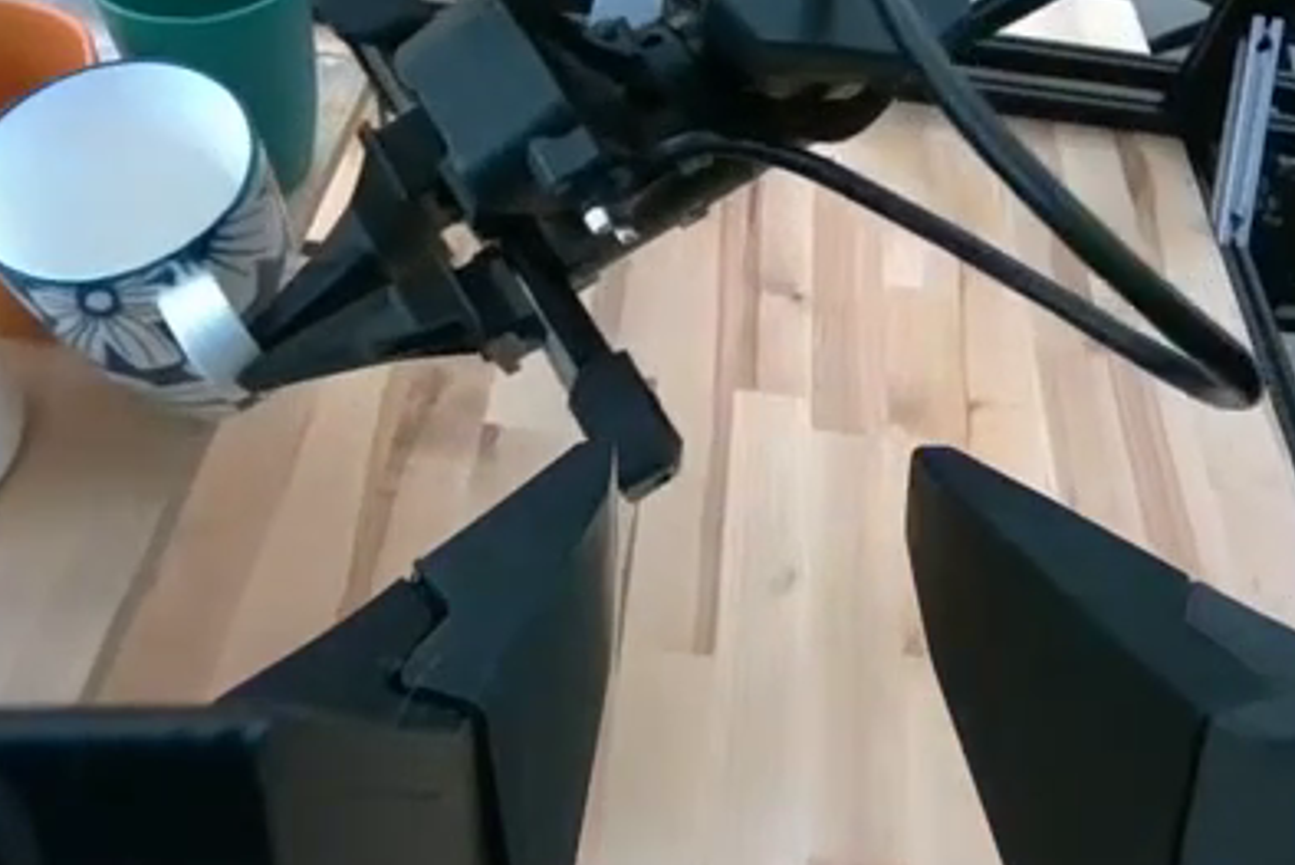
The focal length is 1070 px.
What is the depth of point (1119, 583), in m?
0.074
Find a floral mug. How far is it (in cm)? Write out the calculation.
Pixel: (116, 208)
Endpoints: (51, 331), (251, 131)
Size in the image = sqrt((251 - 51)^2 + (331 - 131)^2) = 283 px
Real size: about 7.9 cm
Depth = focal length * real size / size in the image = 1070 * 7.9 / 283 = 29.9 cm
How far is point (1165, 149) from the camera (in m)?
0.788
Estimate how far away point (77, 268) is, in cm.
28.7
